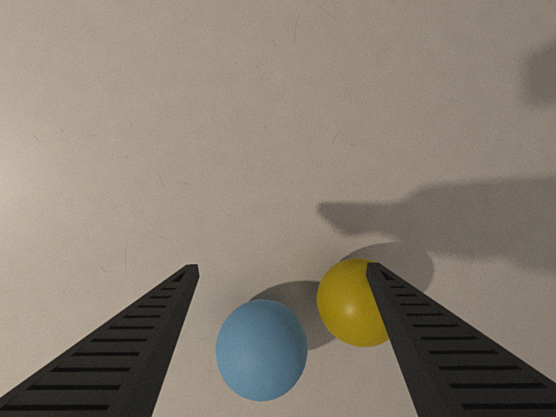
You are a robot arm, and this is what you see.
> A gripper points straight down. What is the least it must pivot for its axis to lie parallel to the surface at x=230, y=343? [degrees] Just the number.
25
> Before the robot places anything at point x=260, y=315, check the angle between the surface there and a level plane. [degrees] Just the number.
76
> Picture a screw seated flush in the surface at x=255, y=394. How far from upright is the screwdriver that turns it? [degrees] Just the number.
26
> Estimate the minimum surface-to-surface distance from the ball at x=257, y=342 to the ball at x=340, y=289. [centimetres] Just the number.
1.3
